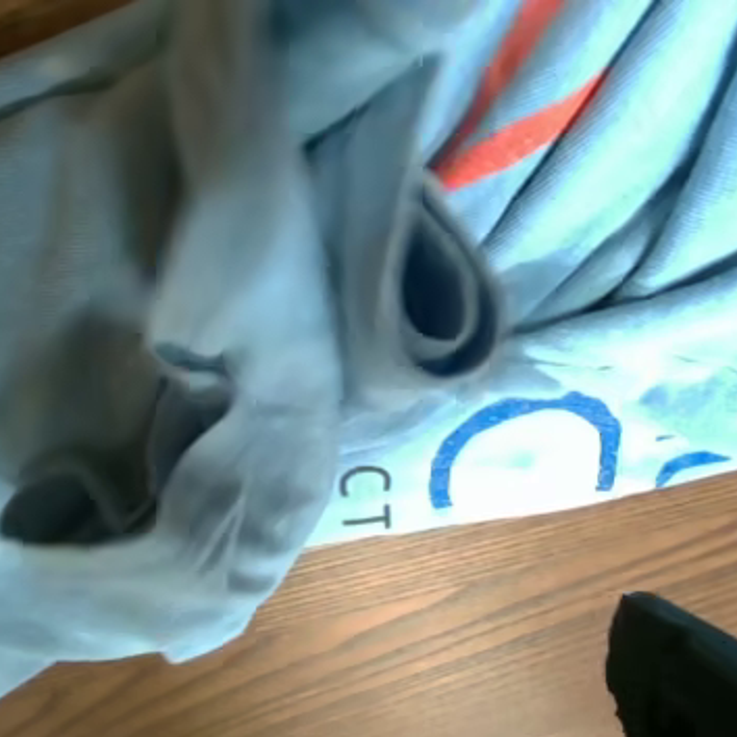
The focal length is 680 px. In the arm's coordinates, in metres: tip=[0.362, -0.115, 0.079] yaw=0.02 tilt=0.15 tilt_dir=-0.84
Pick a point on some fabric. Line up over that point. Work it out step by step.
Fabric: pixel (107, 340)
Spot straight below the gripper: (265, 429)
Error right in the picture ≈ -0.031 m
Error up in the picture ≈ 0.009 m
Picture right, in the arm's axes = (cos(yaw), sin(yaw)) = (cos(0.02), sin(0.02)) = (1.000, 0.020)
Picture up, in the arm's axes = (-sin(yaw), cos(yaw)) = (-0.020, 1.000)
Move = error right · picture right + error up · picture up = -0.031 · (1.000, 0.020) + 0.009 · (-0.020, 1.000) = (-0.031, 0.008) m
Target = tip + move = (0.362, -0.115) + (-0.031, 0.008) = (0.331, -0.107) m
Length of the move = √((-0.031)² + 0.008²) = 0.032 m
Already lined up (within 0.02 m)? 0.032 ≥ 0.02, so no
